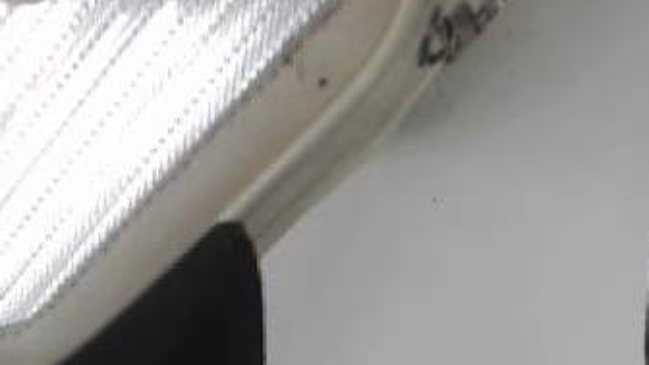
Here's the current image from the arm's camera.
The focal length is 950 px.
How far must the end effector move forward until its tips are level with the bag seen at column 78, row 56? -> 6.5 centimeters.
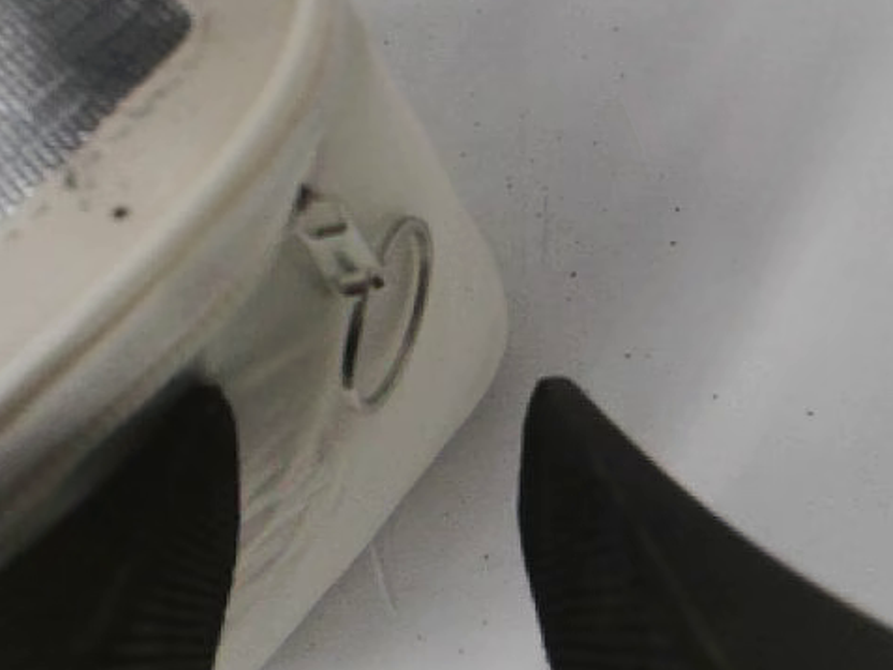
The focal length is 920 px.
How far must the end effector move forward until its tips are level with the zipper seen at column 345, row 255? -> 0.5 centimeters.
